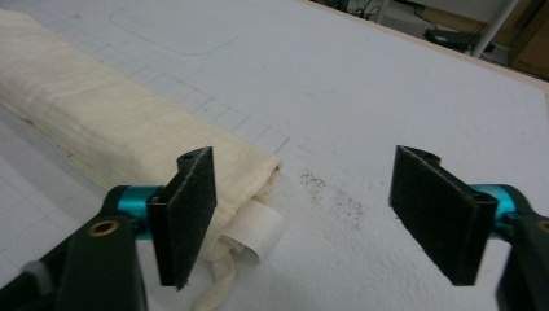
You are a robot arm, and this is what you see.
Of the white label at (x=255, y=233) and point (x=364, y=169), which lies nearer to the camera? white label at (x=255, y=233)
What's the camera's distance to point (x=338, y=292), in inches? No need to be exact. 6
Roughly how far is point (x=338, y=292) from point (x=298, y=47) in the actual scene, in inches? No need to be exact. 10
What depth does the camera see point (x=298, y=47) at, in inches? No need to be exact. 13
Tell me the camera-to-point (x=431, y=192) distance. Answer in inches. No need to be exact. 3
